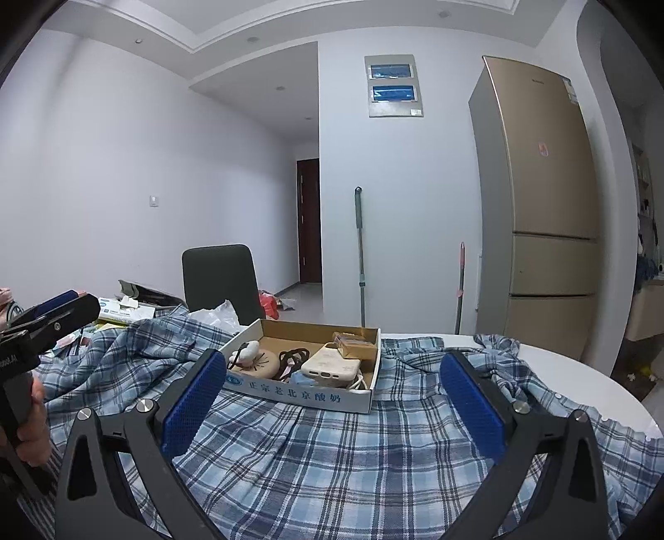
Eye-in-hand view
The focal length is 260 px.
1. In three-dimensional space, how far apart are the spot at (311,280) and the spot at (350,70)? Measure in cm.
Approx. 351.6 cm
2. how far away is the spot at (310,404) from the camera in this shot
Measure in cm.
Approx. 29.7 cm
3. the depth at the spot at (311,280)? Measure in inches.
Approx. 175.1 in
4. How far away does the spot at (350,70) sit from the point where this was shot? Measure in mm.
Approx. 1256 mm
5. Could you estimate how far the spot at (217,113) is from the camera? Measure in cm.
Approx. 206.3 cm
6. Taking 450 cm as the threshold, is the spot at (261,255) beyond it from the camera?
No
